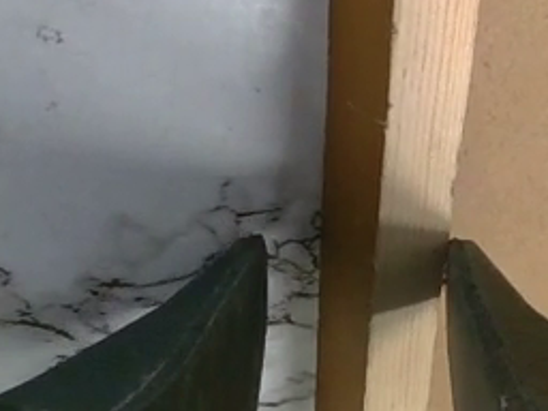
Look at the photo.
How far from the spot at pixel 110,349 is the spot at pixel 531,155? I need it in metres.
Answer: 0.092 metres.
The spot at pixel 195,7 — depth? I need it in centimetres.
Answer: 12.5 centimetres.
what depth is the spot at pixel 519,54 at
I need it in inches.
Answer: 5.6 inches.
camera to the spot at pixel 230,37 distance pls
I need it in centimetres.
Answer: 13.0 centimetres.
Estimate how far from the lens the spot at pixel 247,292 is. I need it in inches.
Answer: 5.0 inches.
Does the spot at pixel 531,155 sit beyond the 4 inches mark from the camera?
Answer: Yes.
